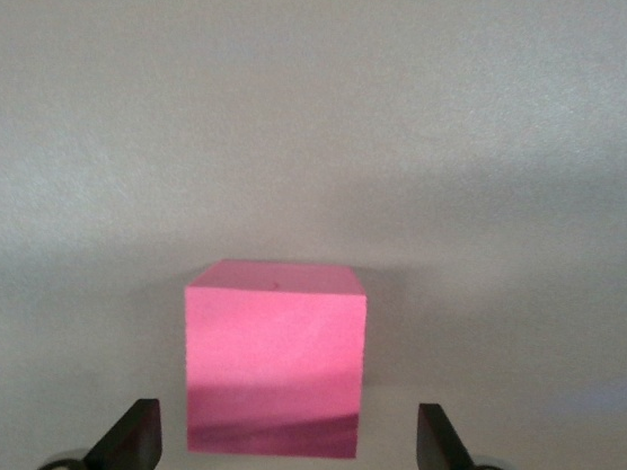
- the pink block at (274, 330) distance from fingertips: 4.4 cm
